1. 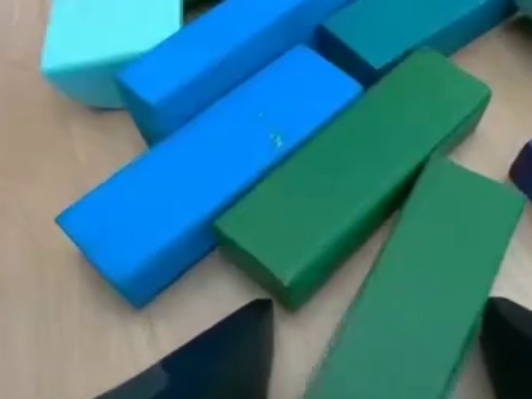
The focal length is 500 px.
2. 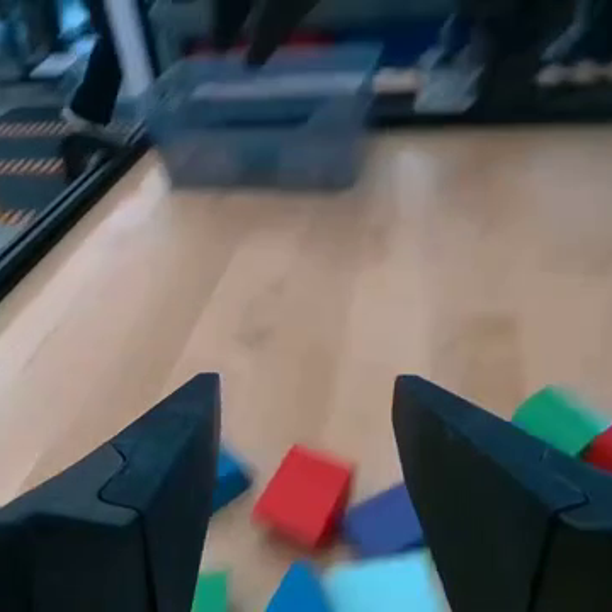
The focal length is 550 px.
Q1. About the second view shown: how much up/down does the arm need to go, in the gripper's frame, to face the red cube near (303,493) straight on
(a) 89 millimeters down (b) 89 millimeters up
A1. a

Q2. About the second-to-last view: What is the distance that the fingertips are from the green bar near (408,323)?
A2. 17 millimeters

